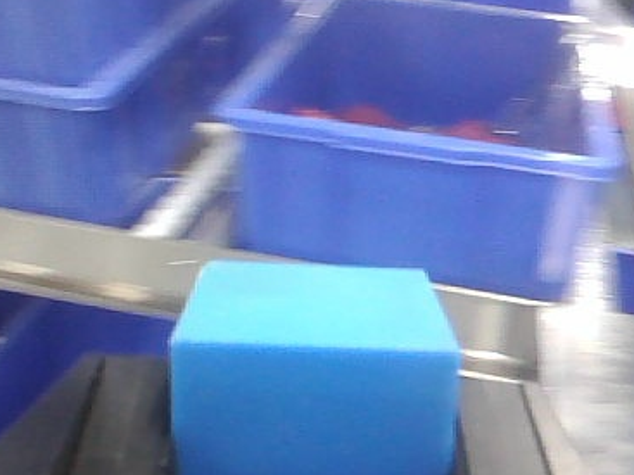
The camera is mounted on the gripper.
<question>Guess how far the blue block at x=317, y=449 is from the lens. I need it in millimeters. Digits only.</question>
<answer>103</answer>
<question>Is the surface at x=363, y=66 less than 700 mm out from the lens?</question>
<answer>Nope</answer>
<question>depth from camera for the surface at x=425, y=339
I need it in millimeters. Digits only.</question>
<answer>99</answer>
<question>Under 50 mm from the camera, the surface at x=370, y=363?</question>
<answer>Nope</answer>
<question>Give the depth of the surface at x=349, y=57 relative to the camera. I need it in millimeters. Digits only.</question>
<answer>1186</answer>
<question>Judging by depth only, is the surface at x=4, y=277 nearer to the viewer than the surface at x=361, y=432?</question>
<answer>Nope</answer>
<question>The surface at x=201, y=384 — depth (millimeters)? Digits only.</question>
<answer>99</answer>
